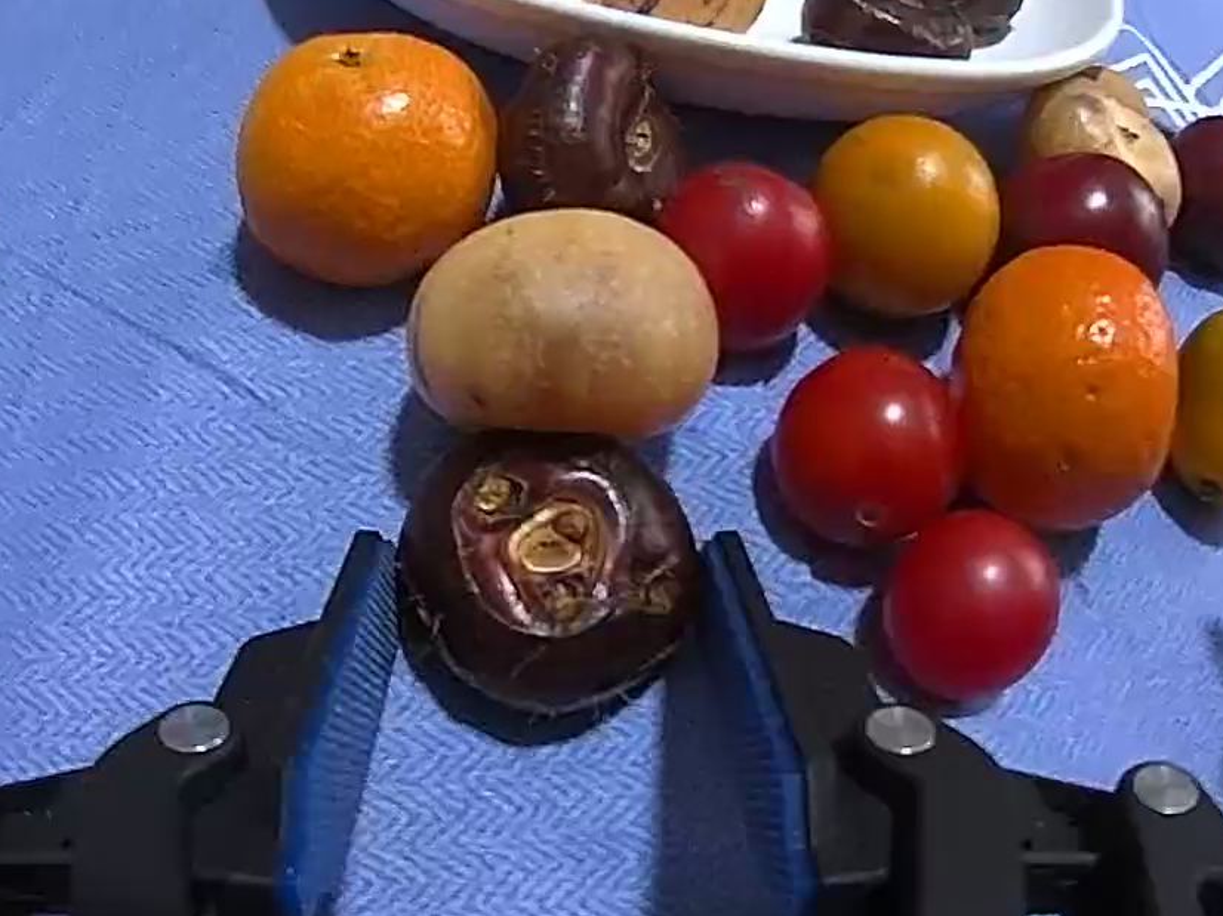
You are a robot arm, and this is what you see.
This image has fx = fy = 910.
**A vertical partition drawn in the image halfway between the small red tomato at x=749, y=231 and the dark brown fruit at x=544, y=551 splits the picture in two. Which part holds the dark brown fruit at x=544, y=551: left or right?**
left

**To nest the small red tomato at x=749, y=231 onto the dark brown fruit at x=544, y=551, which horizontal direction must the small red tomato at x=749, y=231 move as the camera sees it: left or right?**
left

